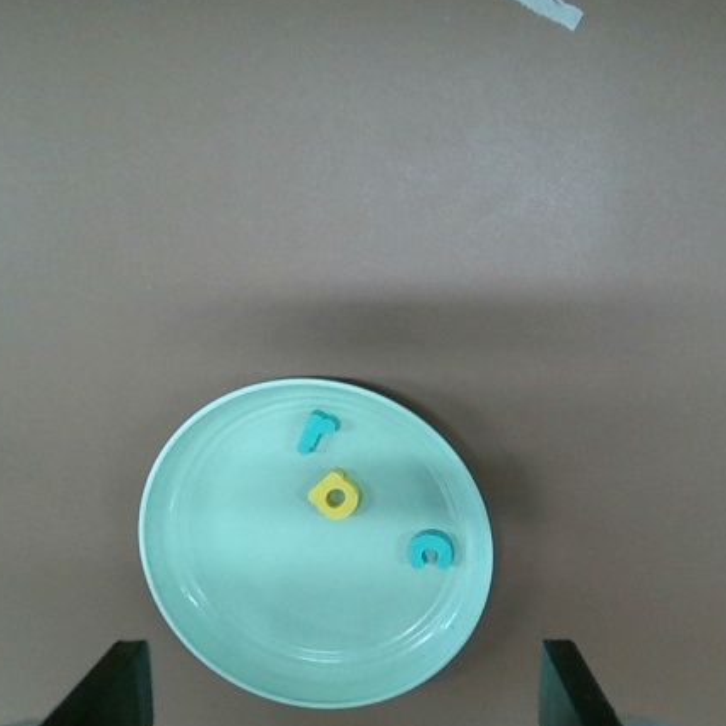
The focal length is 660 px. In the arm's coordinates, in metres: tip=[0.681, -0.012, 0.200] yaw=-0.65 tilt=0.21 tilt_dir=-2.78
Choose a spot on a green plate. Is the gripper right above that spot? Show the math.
Green plate: pixel (206, 602)
Where the gripper would land: (410, 427)
Gap right in the picture ≈ -0.124 m
Gap up in the picture ≈ -0.112 m
Picture right, in the arm's axes = (cos(yaw), sin(yaw)) = (cos(-0.65), sin(-0.65)) = (0.796, -0.605)
Picture up, in the arm's axes = (-sin(yaw), cos(yaw)) = (0.605, 0.796)
Move = gap right × picture right + gap up × picture up = -0.124 × (0.796, -0.605) + (-0.112) × (0.605, 0.796) = (-0.166, -0.014) m
Goal = tip + move = (0.681, -0.012) + (-0.166, -0.014) = (0.515, -0.026) m
Length of the move = √((-0.166)² + (-0.014)²) = 0.167 m
Lined up (within 0.02 m)? 0.167 ≥ 0.02, so no
